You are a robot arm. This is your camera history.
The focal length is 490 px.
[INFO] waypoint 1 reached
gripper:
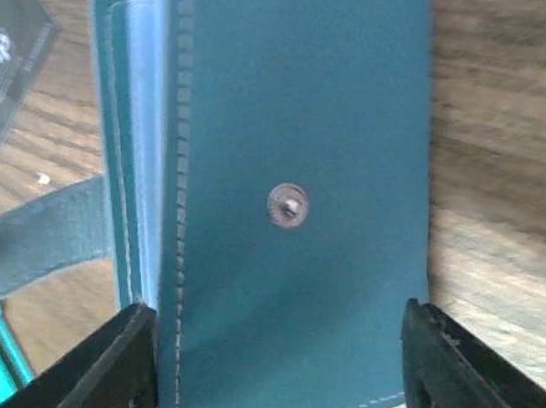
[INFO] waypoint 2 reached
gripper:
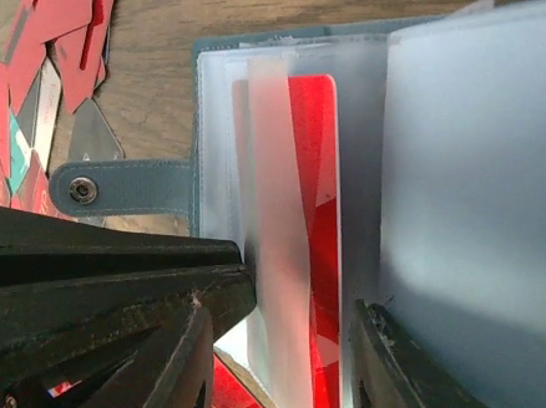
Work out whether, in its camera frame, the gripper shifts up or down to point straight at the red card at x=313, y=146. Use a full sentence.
To point straight at the red card at x=313, y=146, the robot's hand shifts in its camera picture up.
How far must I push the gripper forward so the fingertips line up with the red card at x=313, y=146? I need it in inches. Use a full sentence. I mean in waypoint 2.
Depth-wise, along the approach, the red card at x=313, y=146 lies in front of the fingers by 0.7 inches.
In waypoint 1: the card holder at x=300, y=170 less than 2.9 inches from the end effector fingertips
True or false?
True.
